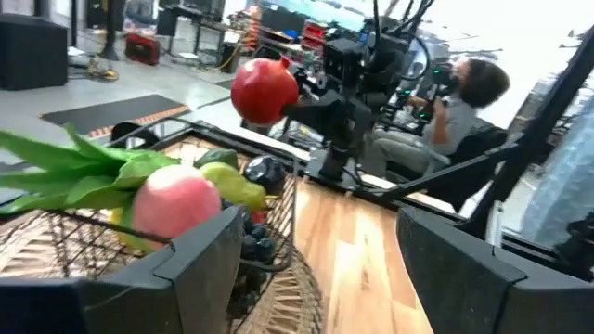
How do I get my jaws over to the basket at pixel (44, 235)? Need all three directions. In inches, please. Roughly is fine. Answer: 13 left, 6 down, 8 forward
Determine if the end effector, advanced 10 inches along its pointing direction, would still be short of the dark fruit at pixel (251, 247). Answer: No.
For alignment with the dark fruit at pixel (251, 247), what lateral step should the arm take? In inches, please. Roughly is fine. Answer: 2 left
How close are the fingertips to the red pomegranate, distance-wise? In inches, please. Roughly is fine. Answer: 10
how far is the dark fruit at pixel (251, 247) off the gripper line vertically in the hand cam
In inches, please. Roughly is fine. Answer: 4 down
